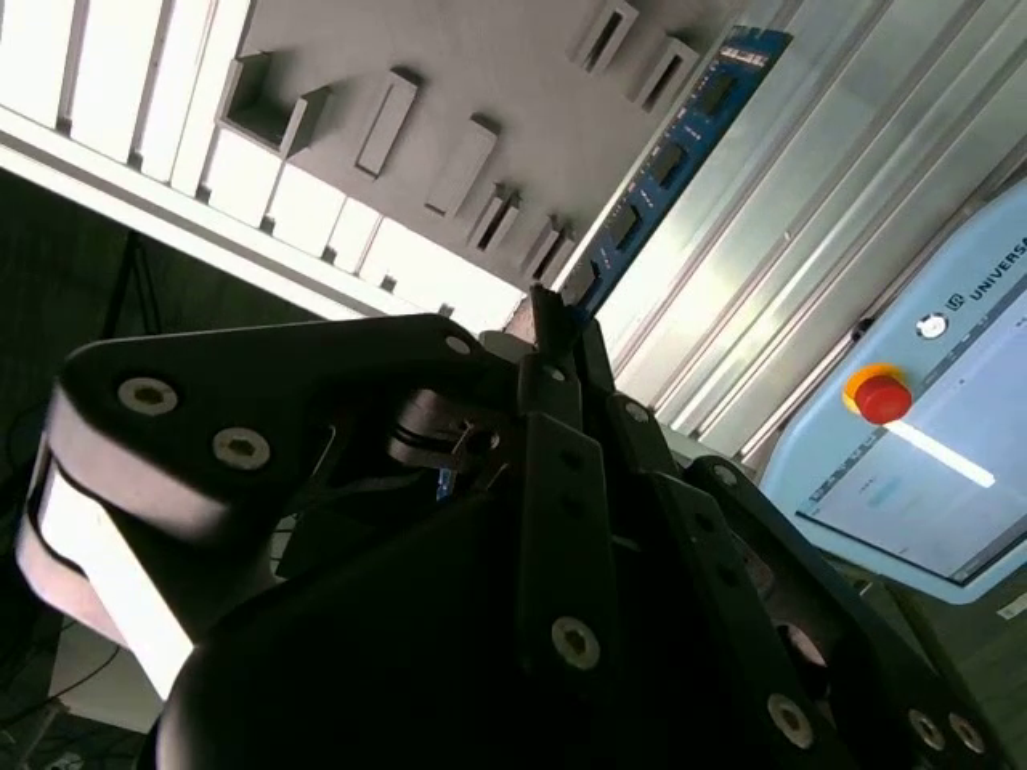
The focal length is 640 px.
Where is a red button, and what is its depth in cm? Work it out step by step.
Location: (883, 400)
Edges: (864, 381), (901, 418)
Span in the image = √((901 - 864)² + (418 - 381)²) = 52 px
True span ≈ 3.0 cm
Distance from the camera = focal length × true span / span in the image = 640 × 3.0 / 52 = 36.9 cm
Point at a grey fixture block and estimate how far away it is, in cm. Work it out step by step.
Location: (390, 111)
Edges: (364, 170), (406, 74)
Span in the image = √((406 - 364)² + (170 - 74)²) = 105 px
True span ≈ 5.5 cm
Distance from the camera = focal length × true span / span in the image = 640 × 5.5 / 105 = 33.5 cm
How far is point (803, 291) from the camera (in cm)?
39.6
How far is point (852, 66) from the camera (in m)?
0.330
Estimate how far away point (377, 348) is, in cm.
10.4
